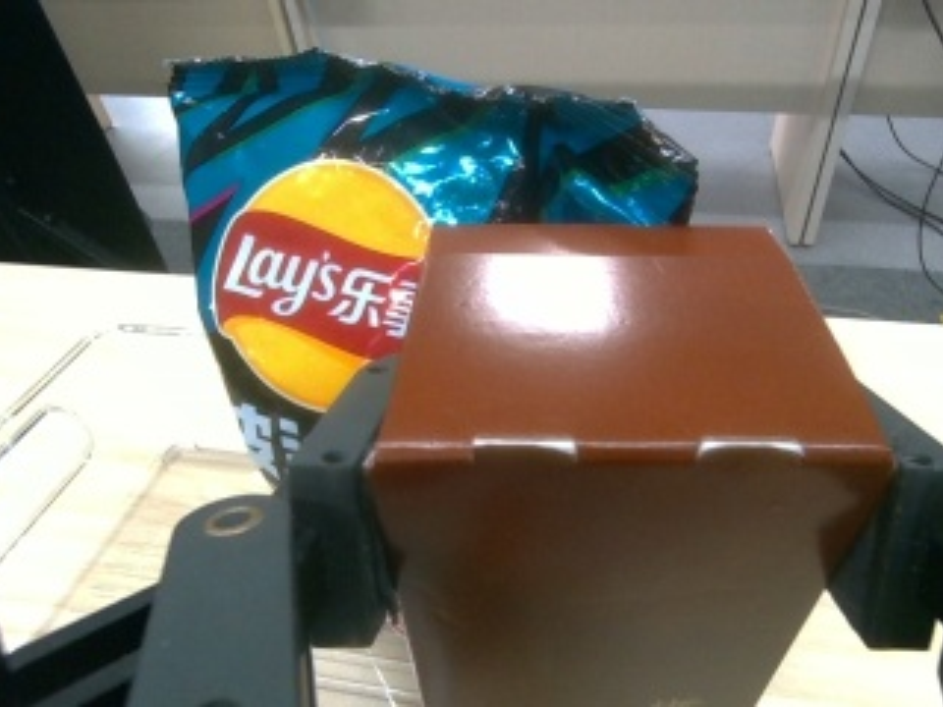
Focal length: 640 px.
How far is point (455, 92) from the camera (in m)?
0.132
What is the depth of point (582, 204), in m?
0.104
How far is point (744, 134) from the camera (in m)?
2.055
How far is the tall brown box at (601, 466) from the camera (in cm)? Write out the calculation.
True span: about 5.5 cm
Edges: (372, 466), (891, 466)
Span in pixels = 891 - 372 = 519 px
Depth = focal length * true span / span in pixels = 640 * 5.5 / 519 = 6.8 cm
